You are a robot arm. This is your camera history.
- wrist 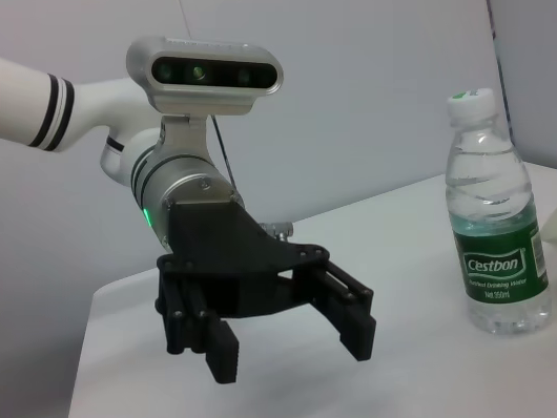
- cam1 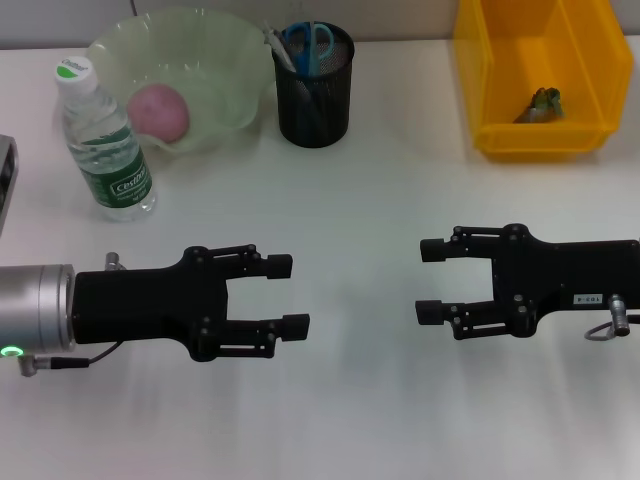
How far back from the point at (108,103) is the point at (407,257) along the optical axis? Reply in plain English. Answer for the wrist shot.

The point at (407,257) is farther by 0.116 meters.

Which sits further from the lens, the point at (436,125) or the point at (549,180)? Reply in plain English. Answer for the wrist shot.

That's the point at (436,125).

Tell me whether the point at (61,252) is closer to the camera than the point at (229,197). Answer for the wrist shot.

No

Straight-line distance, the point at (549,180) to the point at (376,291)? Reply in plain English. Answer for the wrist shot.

I get 0.308 meters.

